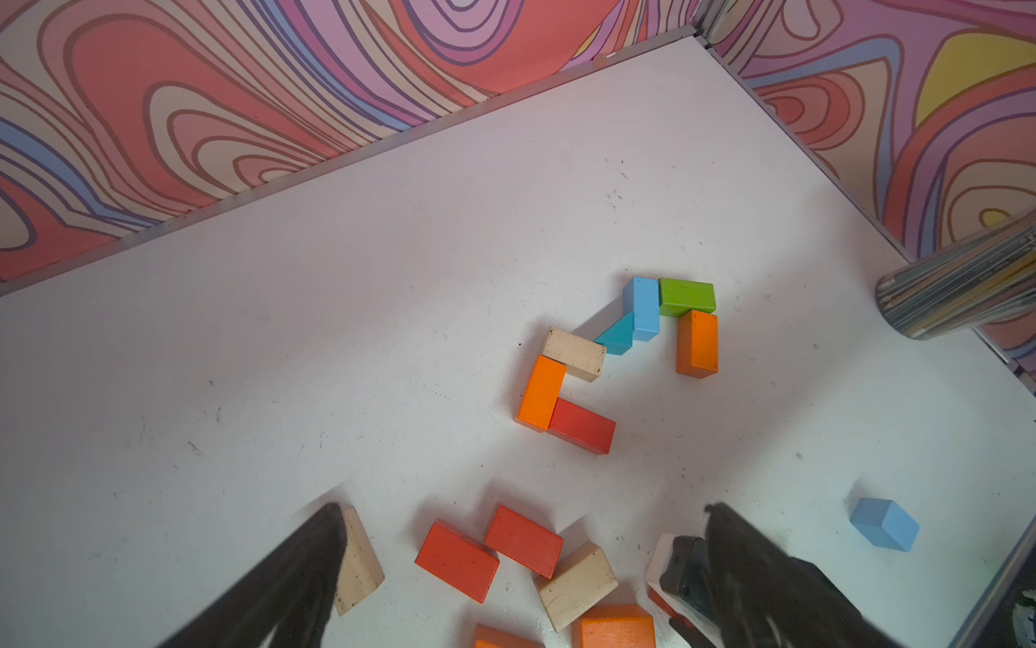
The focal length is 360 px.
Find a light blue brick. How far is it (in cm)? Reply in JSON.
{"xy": [886, 525], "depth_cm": 32.7}
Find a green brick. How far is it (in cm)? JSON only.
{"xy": [685, 295], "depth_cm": 38.4}
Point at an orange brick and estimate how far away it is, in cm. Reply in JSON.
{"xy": [699, 325], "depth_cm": 37.4}
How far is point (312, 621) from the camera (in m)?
0.082
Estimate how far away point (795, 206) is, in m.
0.485
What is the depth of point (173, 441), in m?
0.306
